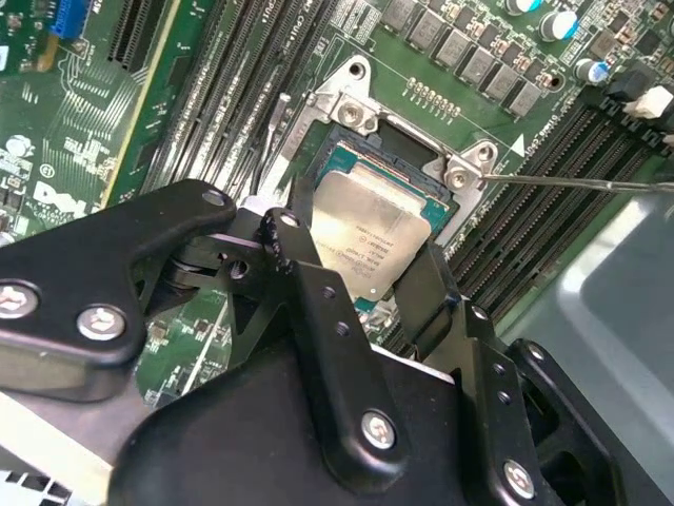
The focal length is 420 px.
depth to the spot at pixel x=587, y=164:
6 inches
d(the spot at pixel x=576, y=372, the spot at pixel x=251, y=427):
6 inches
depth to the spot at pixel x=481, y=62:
5 inches
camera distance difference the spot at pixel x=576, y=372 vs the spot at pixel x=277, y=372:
3 inches
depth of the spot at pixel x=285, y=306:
3 inches
